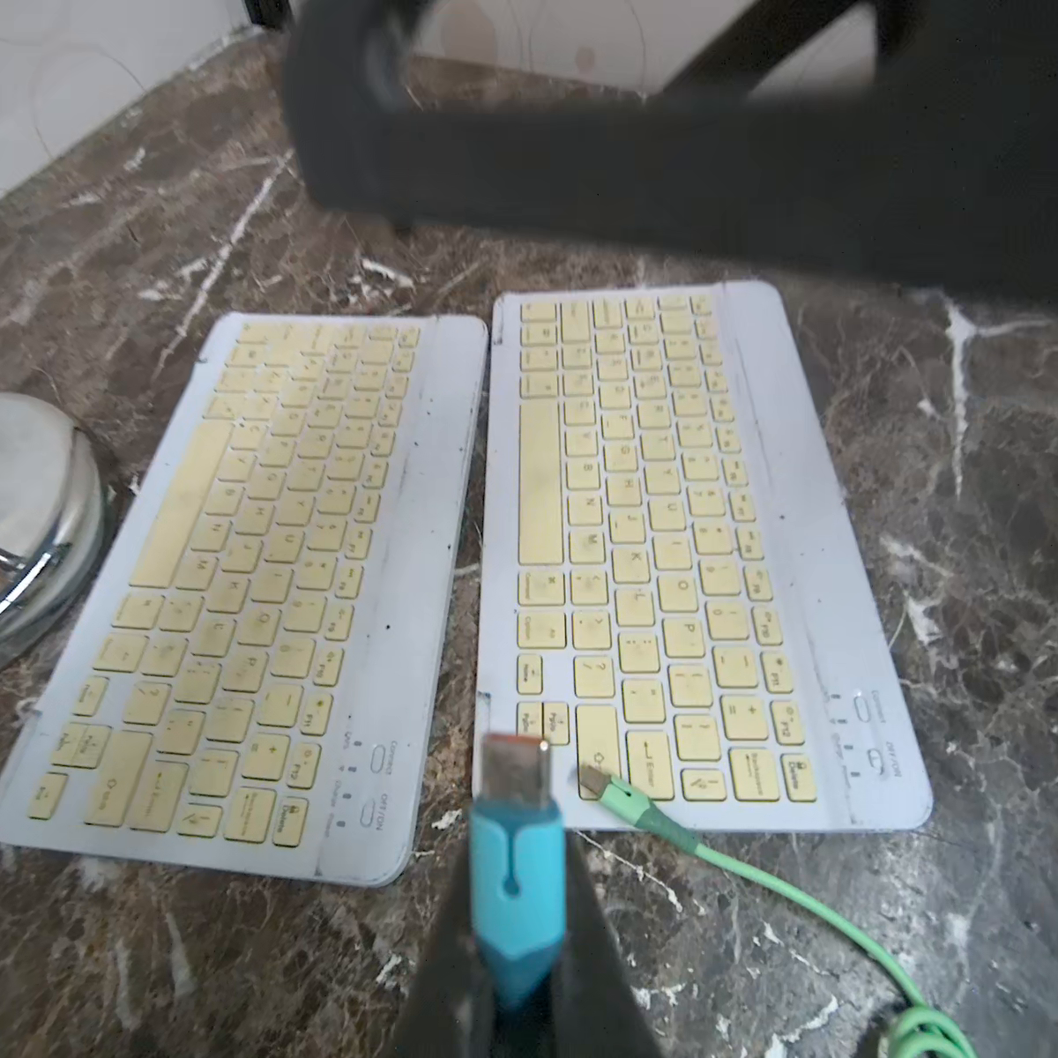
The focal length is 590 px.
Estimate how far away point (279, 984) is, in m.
0.179
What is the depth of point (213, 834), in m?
0.197
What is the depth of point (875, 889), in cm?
18.3
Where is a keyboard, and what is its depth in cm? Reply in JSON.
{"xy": [225, 740], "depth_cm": 21.1}
